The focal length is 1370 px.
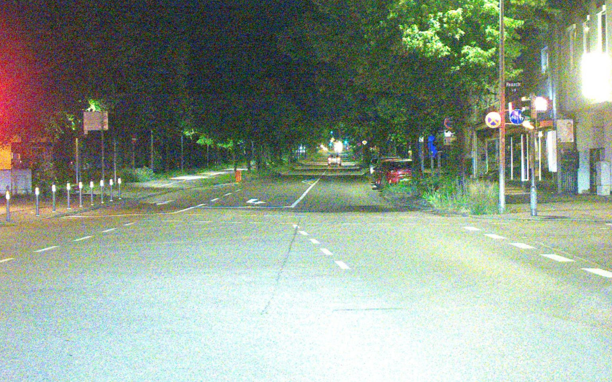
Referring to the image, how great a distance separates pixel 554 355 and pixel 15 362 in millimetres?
4112

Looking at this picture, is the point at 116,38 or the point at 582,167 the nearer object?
the point at 582,167

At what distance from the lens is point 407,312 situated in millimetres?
13371

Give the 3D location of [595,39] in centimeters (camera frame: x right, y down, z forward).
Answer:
(999, -518, 4714)

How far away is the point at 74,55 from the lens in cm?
5887

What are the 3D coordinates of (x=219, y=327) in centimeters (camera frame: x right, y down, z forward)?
(-76, 120, 1207)

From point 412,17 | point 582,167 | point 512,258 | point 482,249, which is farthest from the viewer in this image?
point 582,167

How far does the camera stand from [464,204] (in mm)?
39301

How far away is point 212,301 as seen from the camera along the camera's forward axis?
14.4 meters

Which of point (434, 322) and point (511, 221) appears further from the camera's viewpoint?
point (511, 221)

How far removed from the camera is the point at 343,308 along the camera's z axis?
45.1 ft

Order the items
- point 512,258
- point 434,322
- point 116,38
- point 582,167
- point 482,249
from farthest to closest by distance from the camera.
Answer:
point 116,38 > point 582,167 > point 482,249 > point 512,258 > point 434,322

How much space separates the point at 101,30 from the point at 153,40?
9.54 meters

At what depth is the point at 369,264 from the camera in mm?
19835

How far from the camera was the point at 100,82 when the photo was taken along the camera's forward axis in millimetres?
59681

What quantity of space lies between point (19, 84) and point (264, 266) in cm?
3991

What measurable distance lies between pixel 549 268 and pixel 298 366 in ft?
33.3

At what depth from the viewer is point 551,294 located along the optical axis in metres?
15.7

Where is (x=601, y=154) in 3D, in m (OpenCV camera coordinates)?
(11.07, -1.38, 51.35)

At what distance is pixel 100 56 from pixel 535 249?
41.9 meters

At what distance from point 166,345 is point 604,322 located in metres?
4.44

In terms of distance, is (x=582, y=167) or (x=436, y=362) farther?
(x=582, y=167)

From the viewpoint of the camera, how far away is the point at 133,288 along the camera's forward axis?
1565cm
